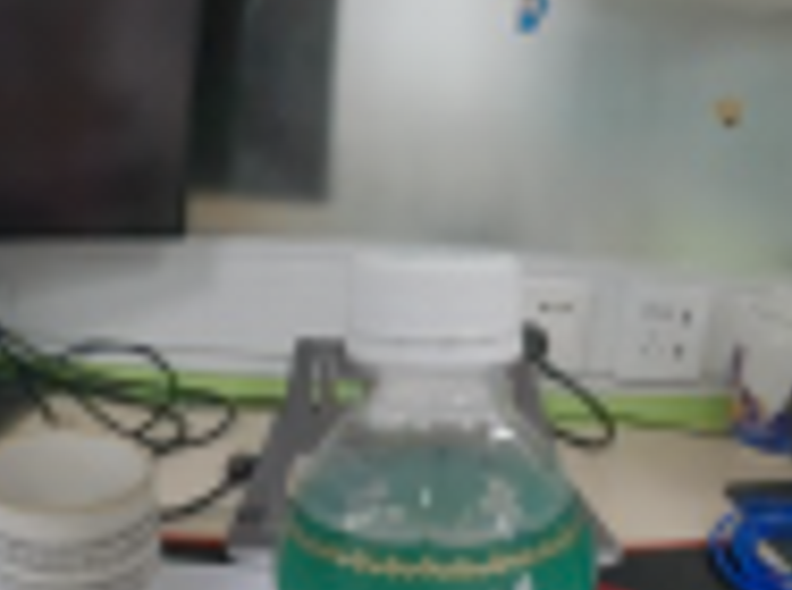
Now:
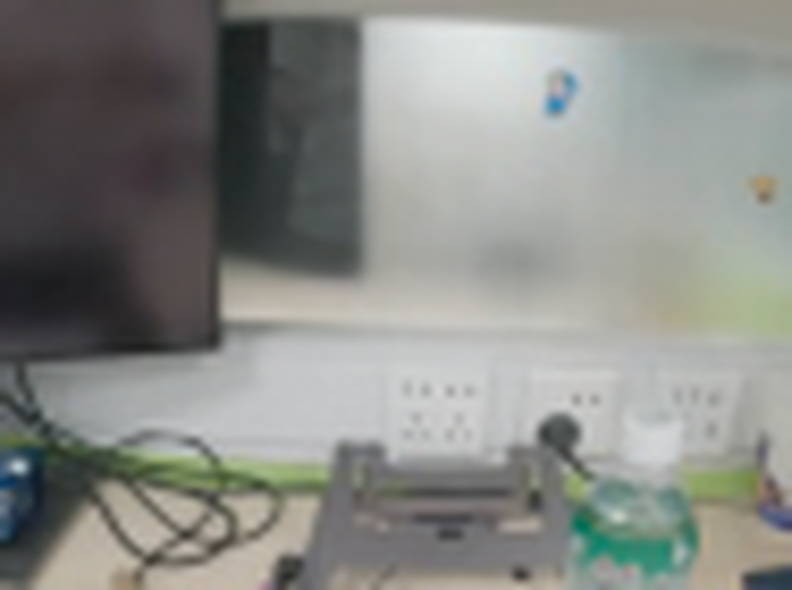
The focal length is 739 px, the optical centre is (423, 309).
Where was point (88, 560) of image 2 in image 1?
[26, 458]
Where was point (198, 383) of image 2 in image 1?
[155, 285]
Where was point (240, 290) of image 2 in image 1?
[204, 192]
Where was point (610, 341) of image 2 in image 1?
[578, 256]
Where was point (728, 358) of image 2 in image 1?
[697, 277]
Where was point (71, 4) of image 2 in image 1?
out of view
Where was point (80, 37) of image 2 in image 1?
out of view
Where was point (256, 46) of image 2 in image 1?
out of view
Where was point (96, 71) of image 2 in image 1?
out of view
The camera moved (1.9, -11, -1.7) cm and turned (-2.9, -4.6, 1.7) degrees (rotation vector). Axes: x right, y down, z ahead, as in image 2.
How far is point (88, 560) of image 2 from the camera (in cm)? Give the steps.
In image 1: (26, 458)
Lens distortion: too large to triangulate
Estimated depth ~ 52.7 cm
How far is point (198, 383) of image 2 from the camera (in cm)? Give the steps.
In image 1: (155, 285)
Lens distortion: too large to triangulate
Estimated depth ~ 63.0 cm
